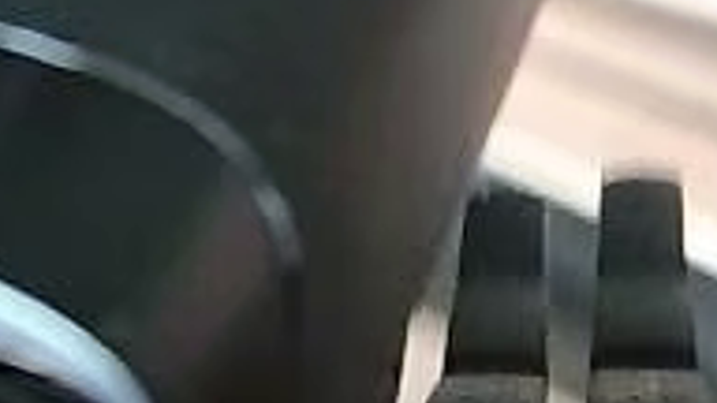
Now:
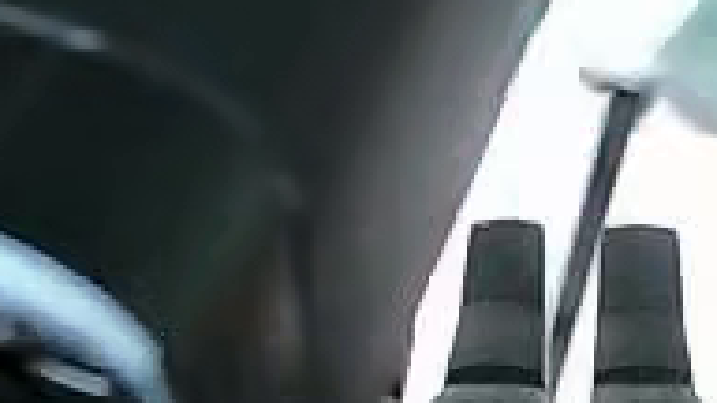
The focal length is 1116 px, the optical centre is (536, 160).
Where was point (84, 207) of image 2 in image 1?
on the gripper
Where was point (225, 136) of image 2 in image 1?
on the gripper
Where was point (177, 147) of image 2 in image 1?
on the gripper
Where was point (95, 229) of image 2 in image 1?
on the gripper
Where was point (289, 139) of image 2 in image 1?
on the gripper
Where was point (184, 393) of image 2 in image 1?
on the gripper
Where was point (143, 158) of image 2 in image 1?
on the gripper
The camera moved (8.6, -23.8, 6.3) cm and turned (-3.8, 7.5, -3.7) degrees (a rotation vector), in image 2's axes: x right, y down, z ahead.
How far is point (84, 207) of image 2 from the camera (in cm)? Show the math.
Match in image 1: it moves with the camera, so can't triangulate
Estimated depth: about 5.1 cm
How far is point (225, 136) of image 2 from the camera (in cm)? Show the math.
Match in image 1: it moves with the camera, so can't triangulate
Estimated depth: about 5.5 cm
